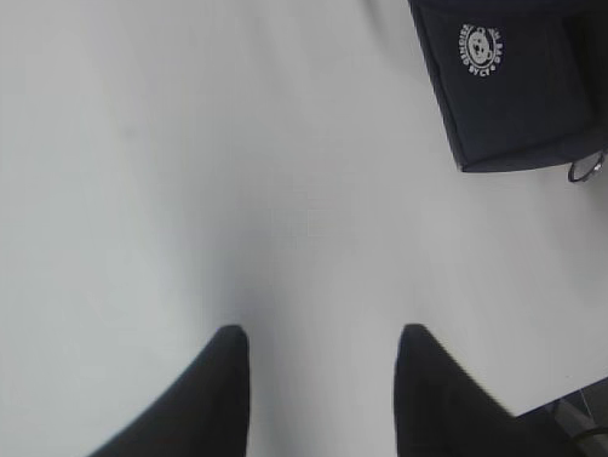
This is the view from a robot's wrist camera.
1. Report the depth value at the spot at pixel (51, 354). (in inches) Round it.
About 15 inches.
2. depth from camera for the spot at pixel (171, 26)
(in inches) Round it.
Roughly 16 inches from the viewpoint.
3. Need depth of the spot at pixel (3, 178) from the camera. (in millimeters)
Depth: 387 millimeters.
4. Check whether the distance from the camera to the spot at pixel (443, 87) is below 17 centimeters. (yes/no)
no
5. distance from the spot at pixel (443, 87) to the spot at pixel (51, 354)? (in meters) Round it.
Approximately 0.30 meters.
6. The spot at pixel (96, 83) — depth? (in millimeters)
392 millimeters.
